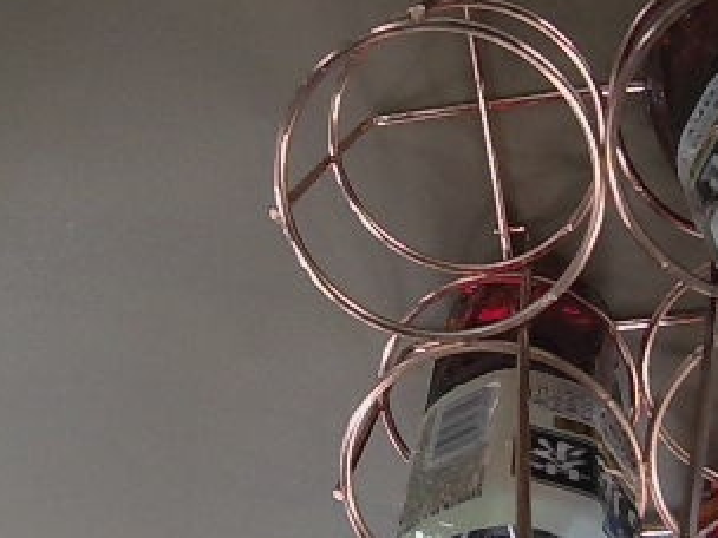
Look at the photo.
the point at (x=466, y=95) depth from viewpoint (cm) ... 38.7
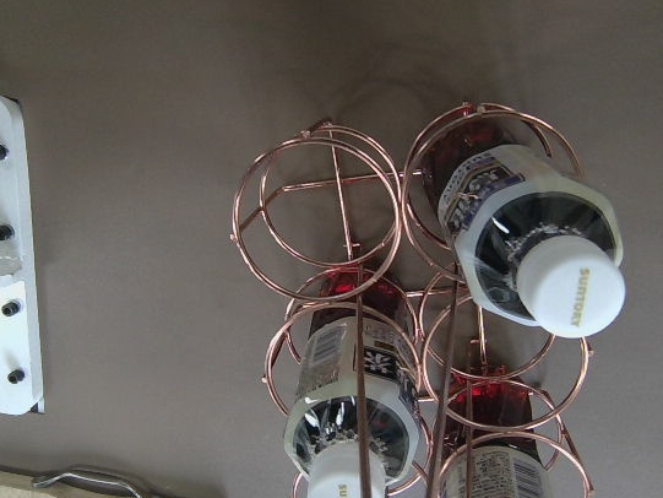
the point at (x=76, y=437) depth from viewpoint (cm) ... 48.9
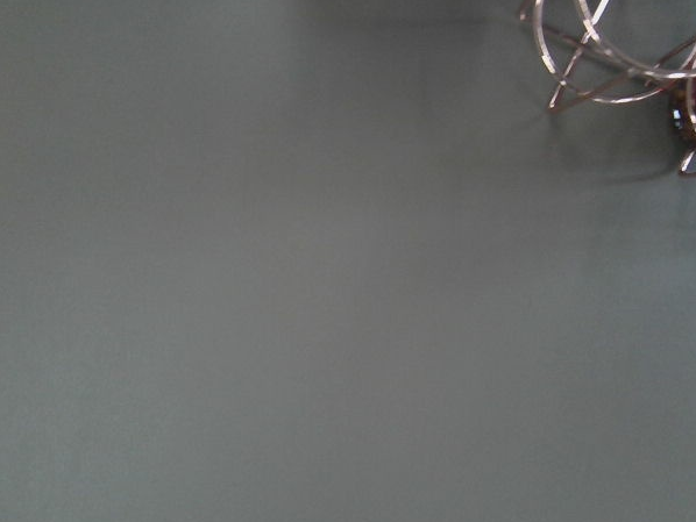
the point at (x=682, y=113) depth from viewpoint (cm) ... 33.0
